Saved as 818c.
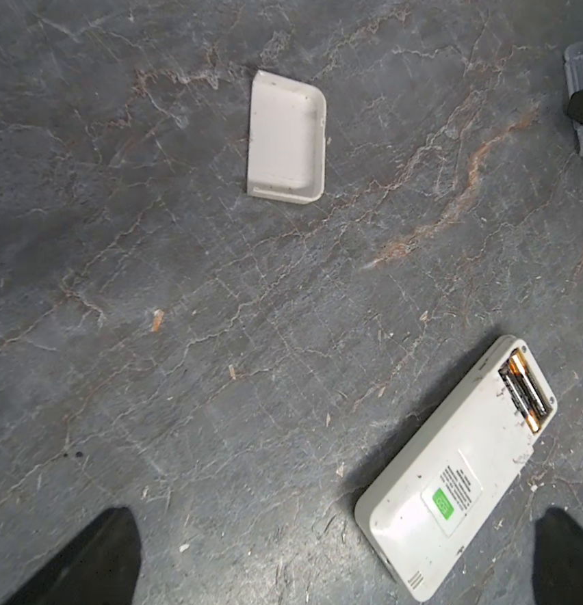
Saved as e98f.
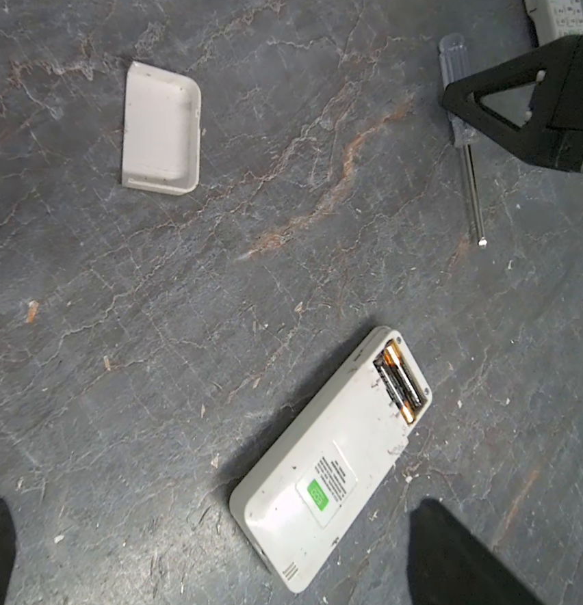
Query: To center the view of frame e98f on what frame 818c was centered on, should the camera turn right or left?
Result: left
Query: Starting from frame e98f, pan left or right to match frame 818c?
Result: left
